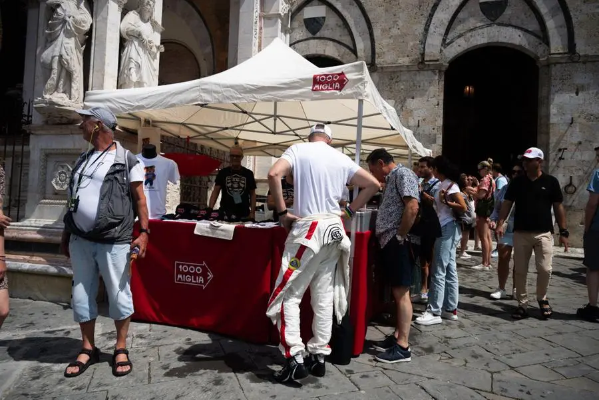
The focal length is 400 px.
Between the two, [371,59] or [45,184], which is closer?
[45,184]

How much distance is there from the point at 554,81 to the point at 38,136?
532 inches

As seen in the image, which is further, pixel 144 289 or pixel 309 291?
pixel 144 289

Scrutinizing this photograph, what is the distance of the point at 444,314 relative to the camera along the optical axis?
16.3 ft

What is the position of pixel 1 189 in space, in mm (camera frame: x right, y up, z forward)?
(-2105, 73, 2793)

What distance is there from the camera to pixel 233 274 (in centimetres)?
402

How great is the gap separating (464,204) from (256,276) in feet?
8.51

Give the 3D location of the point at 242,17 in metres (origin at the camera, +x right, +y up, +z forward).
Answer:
(-1.39, 4.44, 9.64)

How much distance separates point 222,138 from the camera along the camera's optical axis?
788 cm

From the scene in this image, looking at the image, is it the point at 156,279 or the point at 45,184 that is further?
the point at 45,184

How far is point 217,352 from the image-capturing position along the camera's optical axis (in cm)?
364

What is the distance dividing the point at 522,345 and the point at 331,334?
88.5 inches

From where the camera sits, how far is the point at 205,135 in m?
7.41

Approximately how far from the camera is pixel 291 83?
13.9 feet

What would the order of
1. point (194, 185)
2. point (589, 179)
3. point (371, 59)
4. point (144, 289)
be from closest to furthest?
point (144, 289), point (194, 185), point (589, 179), point (371, 59)

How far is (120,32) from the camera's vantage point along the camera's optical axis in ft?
21.2

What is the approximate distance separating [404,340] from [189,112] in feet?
15.6

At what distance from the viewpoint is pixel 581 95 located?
1188cm

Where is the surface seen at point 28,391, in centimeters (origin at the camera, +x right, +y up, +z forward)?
(-197, -139, 288)

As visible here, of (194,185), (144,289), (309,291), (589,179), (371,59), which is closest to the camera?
(309,291)

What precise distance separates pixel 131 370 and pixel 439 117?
40.5ft

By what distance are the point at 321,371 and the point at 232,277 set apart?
134cm

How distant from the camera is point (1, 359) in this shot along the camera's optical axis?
339 cm
